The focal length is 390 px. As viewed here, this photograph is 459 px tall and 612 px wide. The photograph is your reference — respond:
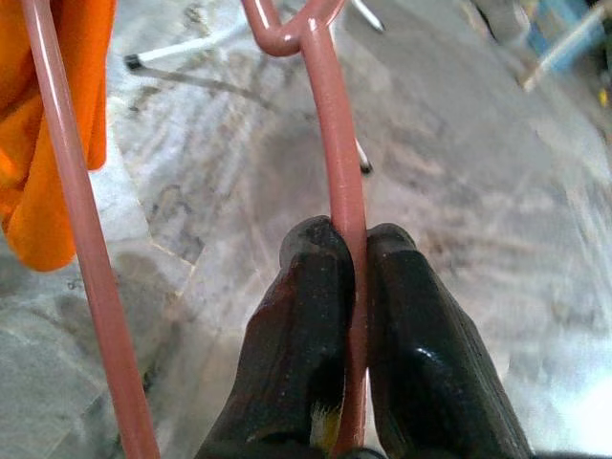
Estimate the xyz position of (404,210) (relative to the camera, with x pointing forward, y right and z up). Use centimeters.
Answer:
(99.9, 25.3, 3.7)

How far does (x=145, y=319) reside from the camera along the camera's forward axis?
0.67 m

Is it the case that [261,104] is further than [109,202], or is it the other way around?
[261,104]

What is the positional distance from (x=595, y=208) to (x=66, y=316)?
1.64 metres

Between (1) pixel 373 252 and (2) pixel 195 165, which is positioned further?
(2) pixel 195 165

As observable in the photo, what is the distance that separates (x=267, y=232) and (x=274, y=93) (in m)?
0.37

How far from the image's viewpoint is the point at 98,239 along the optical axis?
0.446 ft

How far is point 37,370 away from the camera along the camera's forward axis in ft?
1.94

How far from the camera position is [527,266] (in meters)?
1.13

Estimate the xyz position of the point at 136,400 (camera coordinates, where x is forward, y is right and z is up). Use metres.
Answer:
(0.117, -0.052, -0.053)

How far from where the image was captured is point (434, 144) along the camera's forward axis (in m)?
1.14

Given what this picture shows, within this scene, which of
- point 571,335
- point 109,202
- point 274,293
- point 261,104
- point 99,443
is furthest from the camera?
point 571,335

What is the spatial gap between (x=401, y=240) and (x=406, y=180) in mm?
998

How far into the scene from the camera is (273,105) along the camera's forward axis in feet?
3.12

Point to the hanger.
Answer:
(334, 152)

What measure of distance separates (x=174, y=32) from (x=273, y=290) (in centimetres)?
98.7

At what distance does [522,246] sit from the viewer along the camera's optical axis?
1.15m

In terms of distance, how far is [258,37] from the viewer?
99 millimetres
